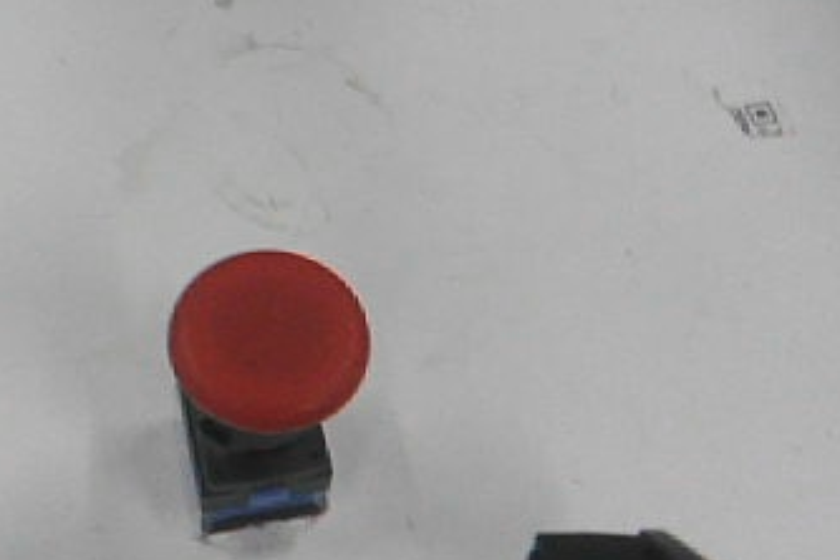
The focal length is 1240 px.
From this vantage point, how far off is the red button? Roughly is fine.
Looks like 23cm.
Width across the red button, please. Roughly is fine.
roughly 4cm
